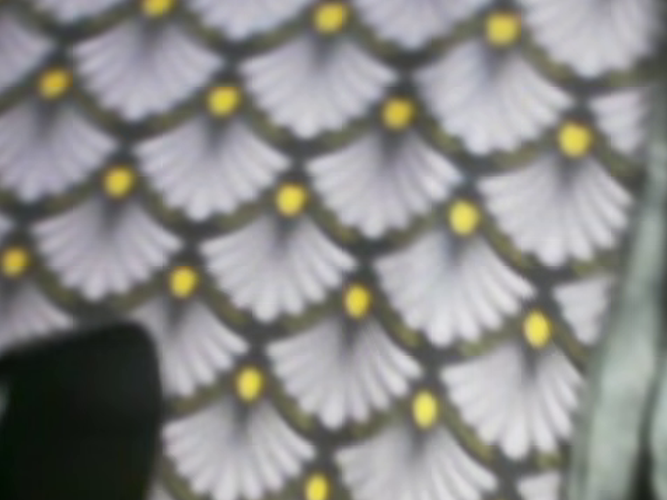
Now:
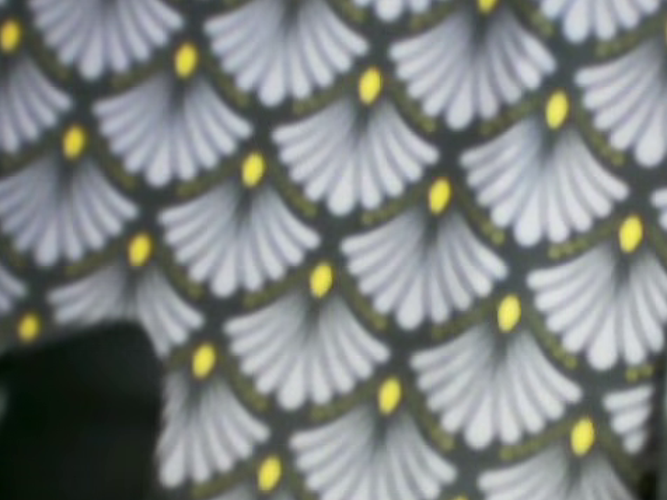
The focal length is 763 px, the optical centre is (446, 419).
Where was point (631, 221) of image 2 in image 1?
[536, 318]
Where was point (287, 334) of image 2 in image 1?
[219, 436]
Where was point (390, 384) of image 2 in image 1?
[317, 481]
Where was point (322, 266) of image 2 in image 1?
[250, 371]
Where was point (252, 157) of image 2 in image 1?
[182, 270]
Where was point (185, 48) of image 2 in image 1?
[117, 170]
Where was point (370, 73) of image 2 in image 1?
[290, 188]
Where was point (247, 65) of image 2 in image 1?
[176, 184]
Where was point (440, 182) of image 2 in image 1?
[357, 289]
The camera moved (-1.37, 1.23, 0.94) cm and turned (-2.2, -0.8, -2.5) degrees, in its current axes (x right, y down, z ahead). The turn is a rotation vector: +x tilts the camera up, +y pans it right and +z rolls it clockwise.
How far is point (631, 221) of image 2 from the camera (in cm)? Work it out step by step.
Match in image 1: (536, 318)
Lens distortion: small
Without the rotation = (536, 318) rotated by (2.2, 0.8, 2.5) degrees = (552, 292)
Shift in x = 552 - 631 = -79 px
Pixels from centre = 552 - 446 = 106 px
Depth = (focal length × move right - pixels from centre × move ahead) / shift = (763 × (-1.37) - 106 × 0.94) / (-79) = (-1045.31 - 99.64) / (-79) = -1144.95 / (-79) = 14.5 cm
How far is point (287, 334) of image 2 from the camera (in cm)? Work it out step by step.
Match in image 1: (219, 436)
Lens distortion: small
Without the rotation = (219, 436) rotated by (2.2, 0.8, 2.5) degrees = (231, 397)
Shift in y = 397 - 334 = 63 px
Pixels from centre = 397 - 419 = -22 px
Depth = (focal length × move down - pixels from centre × move ahead) / shift = (763 × 1.23 - (-22) × 0.94) / 63 = (938.49 - (-20.68)) / 63 = 959.17 / 63 = 15.2 cm
